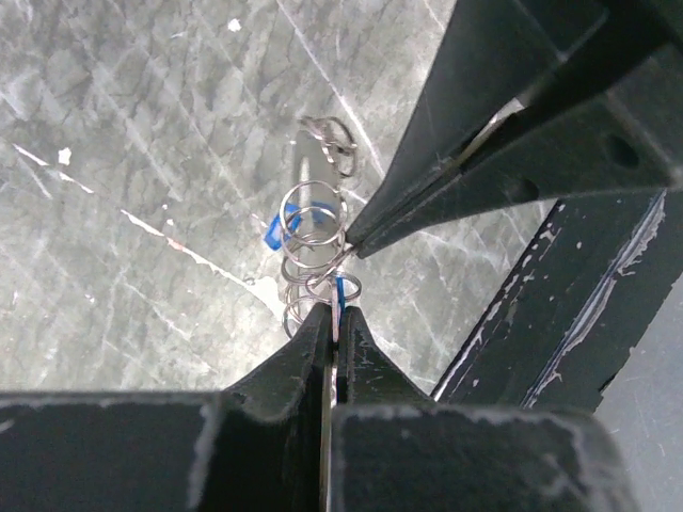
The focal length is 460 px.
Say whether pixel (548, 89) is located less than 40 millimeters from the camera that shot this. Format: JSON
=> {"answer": false}
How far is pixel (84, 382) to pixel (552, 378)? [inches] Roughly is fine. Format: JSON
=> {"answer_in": 12}
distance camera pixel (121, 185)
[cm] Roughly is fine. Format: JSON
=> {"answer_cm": 25}
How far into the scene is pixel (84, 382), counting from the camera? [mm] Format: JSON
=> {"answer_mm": 257}
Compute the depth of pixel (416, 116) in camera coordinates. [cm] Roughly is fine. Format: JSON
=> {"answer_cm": 12}
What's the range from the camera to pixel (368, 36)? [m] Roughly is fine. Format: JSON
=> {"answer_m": 0.26}
